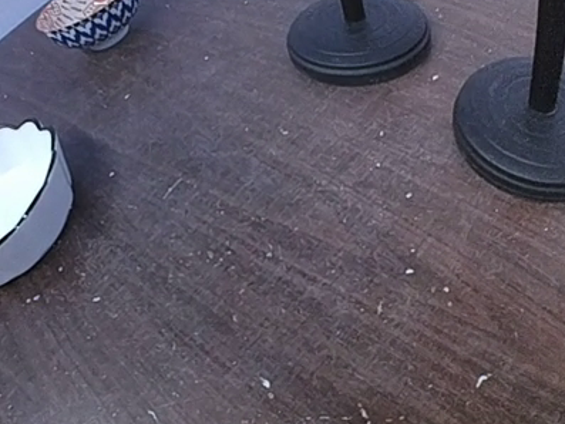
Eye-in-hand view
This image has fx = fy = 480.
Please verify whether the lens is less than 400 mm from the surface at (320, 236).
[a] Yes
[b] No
[a]
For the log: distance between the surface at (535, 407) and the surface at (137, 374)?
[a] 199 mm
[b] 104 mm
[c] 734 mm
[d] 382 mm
[a]
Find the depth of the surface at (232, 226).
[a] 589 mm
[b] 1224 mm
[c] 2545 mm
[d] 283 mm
[d]
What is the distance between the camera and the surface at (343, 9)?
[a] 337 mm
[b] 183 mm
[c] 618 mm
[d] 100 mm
[a]
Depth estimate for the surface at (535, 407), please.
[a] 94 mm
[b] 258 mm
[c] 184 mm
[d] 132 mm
[c]
